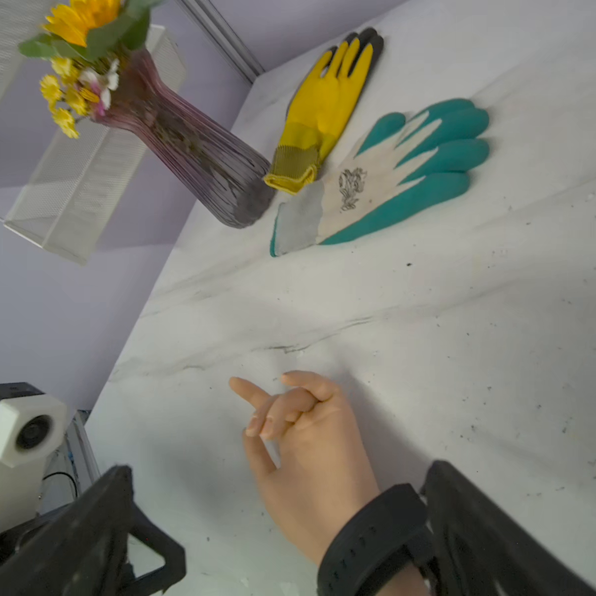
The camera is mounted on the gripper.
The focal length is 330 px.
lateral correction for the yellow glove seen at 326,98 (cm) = right: 6
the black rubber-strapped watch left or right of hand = right
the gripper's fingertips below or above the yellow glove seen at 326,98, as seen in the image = below
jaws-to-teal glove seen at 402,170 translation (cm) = right: 11 / up: 5 / forward: 24
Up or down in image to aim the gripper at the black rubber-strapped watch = down
